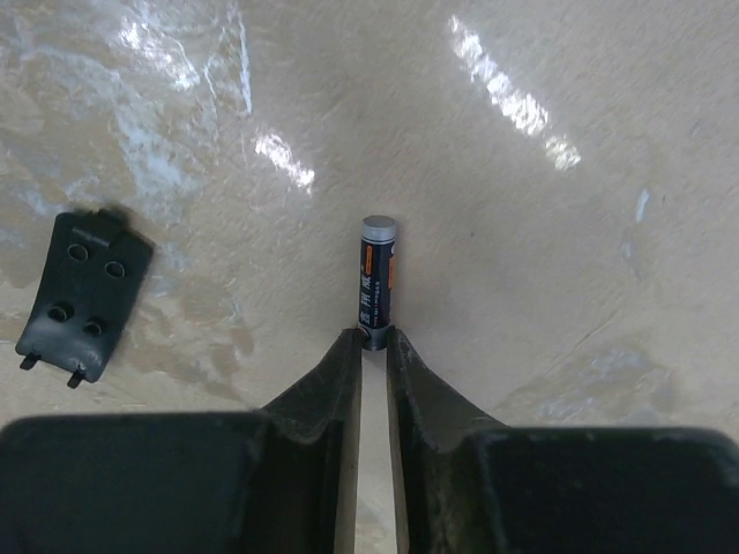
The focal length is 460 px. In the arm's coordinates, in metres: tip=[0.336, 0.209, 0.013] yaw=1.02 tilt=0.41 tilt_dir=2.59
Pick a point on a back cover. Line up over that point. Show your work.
Back cover: at (83, 294)
Spot straight below the gripper: (374, 338)
Offset right in the picture ~ -0.093 m
Offset up in the picture ~ 0.016 m
Picture right, in the arm's axes = (cos(yaw), sin(yaw)) = (cos(1.02), sin(1.02)) = (0.523, 0.852)
Picture up, in the arm's axes = (-sin(yaw), cos(yaw)) = (-0.852, 0.523)
Move = offset right * picture right + offset up * picture up = -0.093 * (0.523, 0.852) + 0.016 * (-0.852, 0.523) = (-0.062, -0.071) m
New position = tip + move = (0.336, 0.209) + (-0.062, -0.071) = (0.274, 0.138) m
Distance to move = sqrt((-0.062)**2 + (-0.071)**2) = 0.094 m
Lined up already (within 0.02 m)? 0.094 >= 0.02, so no
